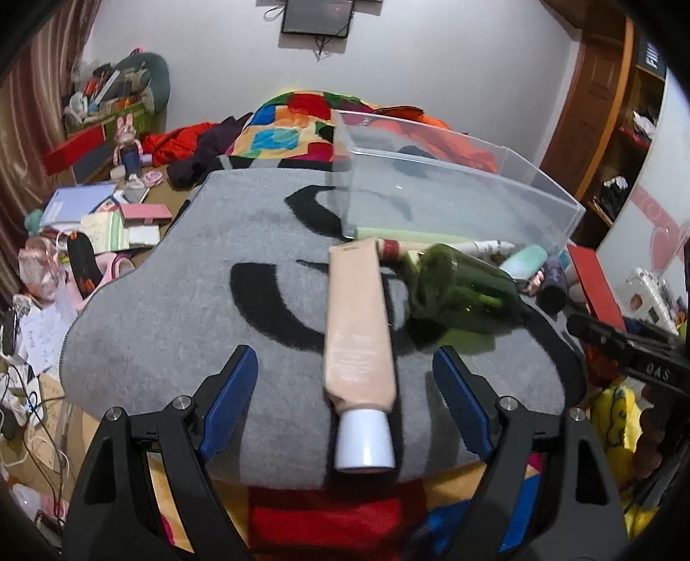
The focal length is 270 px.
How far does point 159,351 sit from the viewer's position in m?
0.108

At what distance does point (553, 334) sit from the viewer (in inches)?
5.97

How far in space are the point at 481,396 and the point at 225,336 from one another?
0.384 feet

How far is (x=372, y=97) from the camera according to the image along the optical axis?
146.2 centimetres

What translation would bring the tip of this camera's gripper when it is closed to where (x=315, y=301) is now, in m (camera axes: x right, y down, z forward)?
(-0.017, -0.022, 0.018)

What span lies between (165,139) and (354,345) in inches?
48.75

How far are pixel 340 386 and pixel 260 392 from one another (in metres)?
0.037

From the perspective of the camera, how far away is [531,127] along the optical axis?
1.582 metres

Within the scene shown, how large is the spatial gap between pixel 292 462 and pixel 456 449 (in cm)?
7.3

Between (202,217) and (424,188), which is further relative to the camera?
(202,217)

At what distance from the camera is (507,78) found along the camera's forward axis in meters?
1.281

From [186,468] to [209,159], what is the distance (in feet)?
2.884

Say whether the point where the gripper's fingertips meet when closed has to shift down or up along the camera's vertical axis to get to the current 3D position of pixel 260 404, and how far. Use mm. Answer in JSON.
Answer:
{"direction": "down", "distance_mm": 19}

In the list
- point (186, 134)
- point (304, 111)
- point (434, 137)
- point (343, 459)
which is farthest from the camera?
point (186, 134)

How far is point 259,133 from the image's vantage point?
63.5cm

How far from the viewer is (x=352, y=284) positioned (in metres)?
0.144

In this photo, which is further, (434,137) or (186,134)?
(186,134)

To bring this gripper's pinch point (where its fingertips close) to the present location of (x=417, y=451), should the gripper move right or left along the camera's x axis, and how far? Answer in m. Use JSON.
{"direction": "right", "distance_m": 0.031}

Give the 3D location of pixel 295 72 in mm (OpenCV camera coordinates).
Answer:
(-313, -1289, 1269)

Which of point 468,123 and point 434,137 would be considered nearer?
point 434,137

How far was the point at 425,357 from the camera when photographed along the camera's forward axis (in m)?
0.128

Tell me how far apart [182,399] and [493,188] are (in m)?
0.226

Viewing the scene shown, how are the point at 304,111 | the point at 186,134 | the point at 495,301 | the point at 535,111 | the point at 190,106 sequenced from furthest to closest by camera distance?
1. the point at 535,111
2. the point at 190,106
3. the point at 186,134
4. the point at 304,111
5. the point at 495,301

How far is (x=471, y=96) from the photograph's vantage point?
1.440 m

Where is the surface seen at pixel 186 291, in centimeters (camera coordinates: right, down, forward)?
(-9.7, 0.8, 14.0)

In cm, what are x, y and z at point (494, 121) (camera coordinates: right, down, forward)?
(118.5, -124.4, 158.6)

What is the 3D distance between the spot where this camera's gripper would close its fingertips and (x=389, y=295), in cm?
4.6
